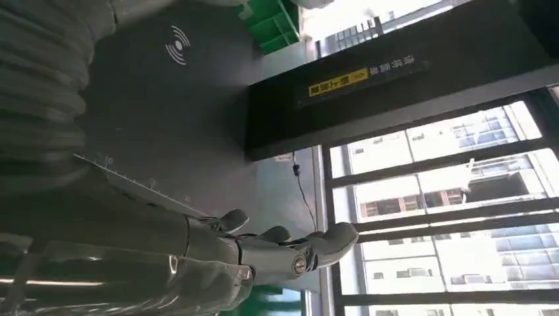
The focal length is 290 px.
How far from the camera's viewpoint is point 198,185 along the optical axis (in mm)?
342

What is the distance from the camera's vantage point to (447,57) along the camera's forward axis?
1.165 feet

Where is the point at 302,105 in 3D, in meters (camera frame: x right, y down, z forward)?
(0.035, -0.084, 0.443)

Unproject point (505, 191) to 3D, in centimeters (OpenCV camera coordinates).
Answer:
(200.9, 28.5, 251.7)

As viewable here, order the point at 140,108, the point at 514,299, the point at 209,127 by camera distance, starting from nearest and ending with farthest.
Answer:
1. the point at 140,108
2. the point at 209,127
3. the point at 514,299

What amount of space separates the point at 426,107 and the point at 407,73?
5.4cm

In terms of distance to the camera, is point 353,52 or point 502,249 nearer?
point 353,52

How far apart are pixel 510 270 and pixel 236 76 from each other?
286.1cm

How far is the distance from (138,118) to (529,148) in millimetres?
3265

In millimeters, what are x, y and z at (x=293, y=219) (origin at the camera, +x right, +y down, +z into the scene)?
(31, 134, 642)

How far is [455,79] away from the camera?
1.117 ft

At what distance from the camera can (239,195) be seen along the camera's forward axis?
16.96 inches

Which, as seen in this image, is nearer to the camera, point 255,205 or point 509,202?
point 255,205

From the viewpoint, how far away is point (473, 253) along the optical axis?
8.102 feet

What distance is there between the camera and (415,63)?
375 mm

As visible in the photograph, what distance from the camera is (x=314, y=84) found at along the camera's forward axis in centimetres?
44.9

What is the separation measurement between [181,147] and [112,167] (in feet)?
0.309

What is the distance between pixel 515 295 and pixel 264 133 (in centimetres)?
278.1

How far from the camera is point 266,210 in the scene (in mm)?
510

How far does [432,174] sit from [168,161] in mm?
3159

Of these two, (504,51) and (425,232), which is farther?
(425,232)

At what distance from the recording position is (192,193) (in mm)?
329

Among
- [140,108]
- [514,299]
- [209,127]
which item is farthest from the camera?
[514,299]
